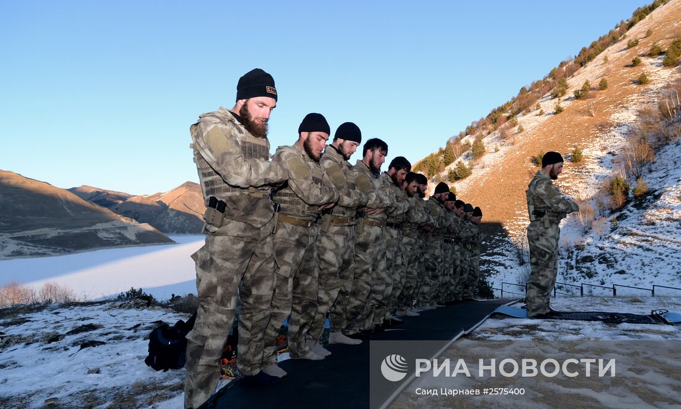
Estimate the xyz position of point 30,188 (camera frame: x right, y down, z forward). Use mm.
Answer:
(-44254, -2137, 62187)

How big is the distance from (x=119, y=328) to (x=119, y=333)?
482 millimetres

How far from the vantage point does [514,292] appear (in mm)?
16835

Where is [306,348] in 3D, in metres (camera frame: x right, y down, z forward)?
(-0.37, 1.60, 4.50)

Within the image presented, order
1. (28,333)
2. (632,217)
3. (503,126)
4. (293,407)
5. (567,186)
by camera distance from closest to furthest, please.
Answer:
(293,407) → (28,333) → (632,217) → (567,186) → (503,126)

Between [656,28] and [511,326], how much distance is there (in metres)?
42.8

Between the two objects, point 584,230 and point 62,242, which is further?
point 62,242

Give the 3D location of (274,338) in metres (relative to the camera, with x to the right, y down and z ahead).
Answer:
(-0.62, 1.29, 3.92)

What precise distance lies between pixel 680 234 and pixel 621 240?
2.08 m

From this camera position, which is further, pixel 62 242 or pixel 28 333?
pixel 62 242

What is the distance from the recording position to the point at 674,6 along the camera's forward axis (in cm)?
3769

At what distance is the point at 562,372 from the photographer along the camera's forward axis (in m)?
3.82

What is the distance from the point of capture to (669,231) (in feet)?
49.6

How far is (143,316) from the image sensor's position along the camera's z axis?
879cm

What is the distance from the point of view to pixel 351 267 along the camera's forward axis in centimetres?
514

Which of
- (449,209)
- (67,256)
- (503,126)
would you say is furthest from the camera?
(67,256)

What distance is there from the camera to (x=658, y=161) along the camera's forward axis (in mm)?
20192

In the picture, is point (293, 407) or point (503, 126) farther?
point (503, 126)

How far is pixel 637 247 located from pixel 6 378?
18907 mm

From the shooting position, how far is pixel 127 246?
5601 cm

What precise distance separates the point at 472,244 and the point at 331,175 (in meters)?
7.59

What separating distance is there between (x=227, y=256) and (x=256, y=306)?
635mm

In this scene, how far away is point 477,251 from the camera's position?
11704 mm
